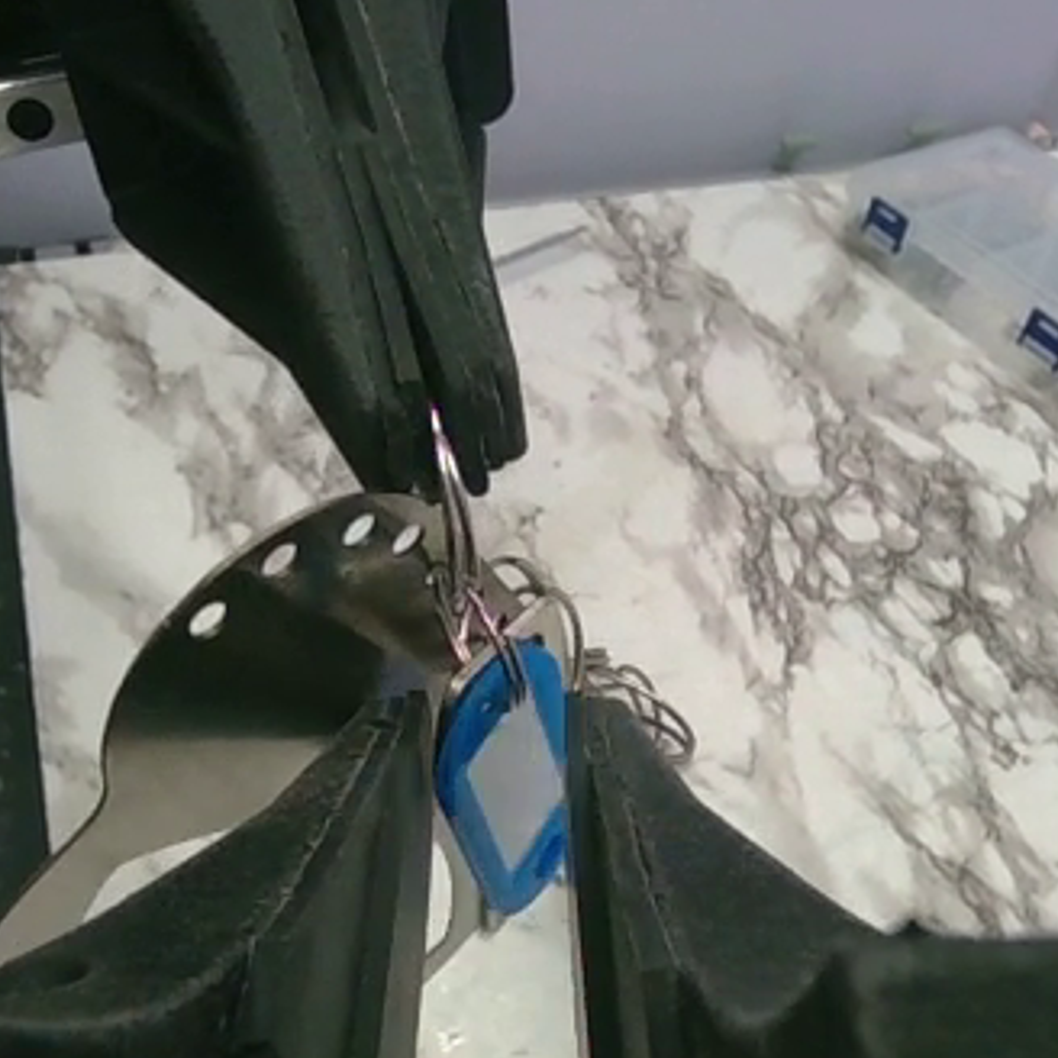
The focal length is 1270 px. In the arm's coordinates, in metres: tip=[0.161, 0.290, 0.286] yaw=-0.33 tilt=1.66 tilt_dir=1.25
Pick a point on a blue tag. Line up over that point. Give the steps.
Blue tag: at (488, 720)
Where the gripper would land: (495, 732)
Error right in the image ≈ -0.001 m
Error up in the image ≈ -0.003 m
Image right, in the arm's axes = (cos(yaw), sin(yaw)) = (cos(-0.33), sin(-0.33)) = (0.946, -0.324)
Image up, in the arm's axes = (-sin(yaw), cos(yaw)) = (0.324, 0.946)
Move = error right × image right + error up × image up = -0.001 × (0.946, -0.324) + (-0.003) × (0.324, 0.946) = (-0.002, -0.003) m
Target = tip + move = (0.161, 0.290) + (-0.002, -0.003) = (0.159, 0.287) m
Length of the move = √((-0.002)² + (-0.003)²) = 0.004 m
Lined up already (within 0.02 m)? 0.004 < 0.02, so yes
